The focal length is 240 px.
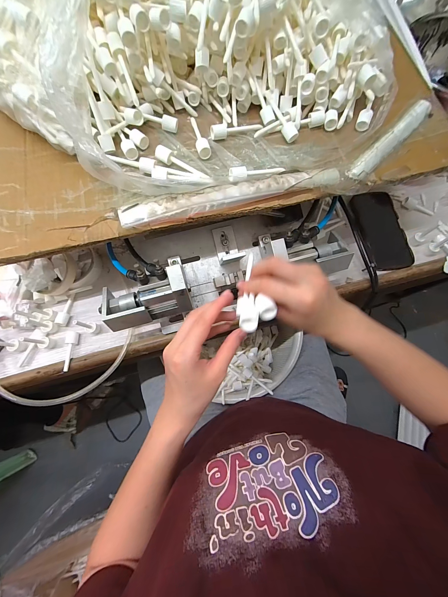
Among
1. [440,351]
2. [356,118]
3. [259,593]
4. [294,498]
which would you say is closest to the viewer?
[259,593]

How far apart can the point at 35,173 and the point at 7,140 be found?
0.248ft

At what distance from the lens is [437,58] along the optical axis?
540 millimetres

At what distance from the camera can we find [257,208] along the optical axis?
1.092 feet

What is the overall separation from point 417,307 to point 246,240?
1268 mm

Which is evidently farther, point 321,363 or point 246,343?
point 246,343

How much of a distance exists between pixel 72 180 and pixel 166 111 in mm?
180

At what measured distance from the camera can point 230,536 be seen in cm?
18.6

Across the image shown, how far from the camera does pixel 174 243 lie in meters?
0.41

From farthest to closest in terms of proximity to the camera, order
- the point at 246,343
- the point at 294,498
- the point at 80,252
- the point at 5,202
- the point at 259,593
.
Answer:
the point at 246,343
the point at 80,252
the point at 5,202
the point at 294,498
the point at 259,593

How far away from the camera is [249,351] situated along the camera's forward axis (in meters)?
0.62

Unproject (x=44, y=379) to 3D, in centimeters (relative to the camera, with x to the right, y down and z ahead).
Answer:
(-29.7, 13.4, 39.7)

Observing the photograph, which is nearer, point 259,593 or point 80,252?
point 259,593

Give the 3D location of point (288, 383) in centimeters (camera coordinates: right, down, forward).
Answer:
(14.8, 19.7, 55.3)

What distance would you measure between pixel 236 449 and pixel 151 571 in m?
0.11

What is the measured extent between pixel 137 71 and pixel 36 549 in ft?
3.19

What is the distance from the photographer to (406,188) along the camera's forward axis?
0.53 m

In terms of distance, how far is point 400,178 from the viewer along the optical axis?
0.34 metres

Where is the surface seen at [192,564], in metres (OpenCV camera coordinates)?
(-0.023, 0.191, 0.173)

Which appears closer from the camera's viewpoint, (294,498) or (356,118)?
(294,498)

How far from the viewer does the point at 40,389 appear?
39.0cm

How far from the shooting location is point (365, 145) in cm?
35.4
